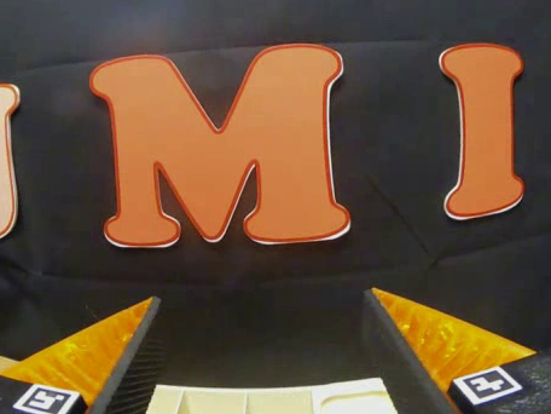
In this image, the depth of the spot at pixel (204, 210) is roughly 52 cm.
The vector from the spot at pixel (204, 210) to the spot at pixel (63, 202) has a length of 23 cm.
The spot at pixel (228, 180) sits 50 cm from the camera.
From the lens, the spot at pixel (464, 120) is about 49 cm away.
